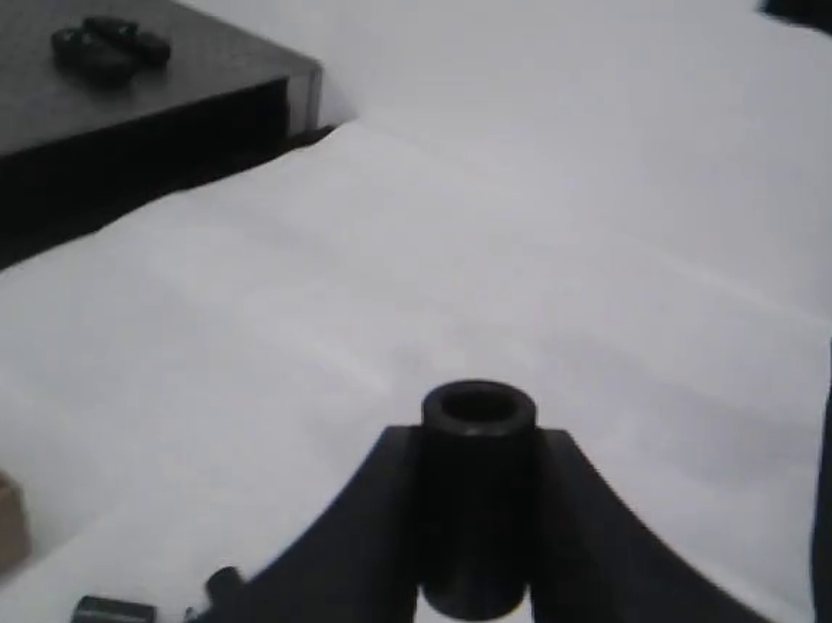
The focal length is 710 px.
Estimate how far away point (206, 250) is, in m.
0.57
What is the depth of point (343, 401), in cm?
48.5
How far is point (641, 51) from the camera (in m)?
0.64
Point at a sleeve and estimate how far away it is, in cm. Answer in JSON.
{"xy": [476, 536], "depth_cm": 10.5}
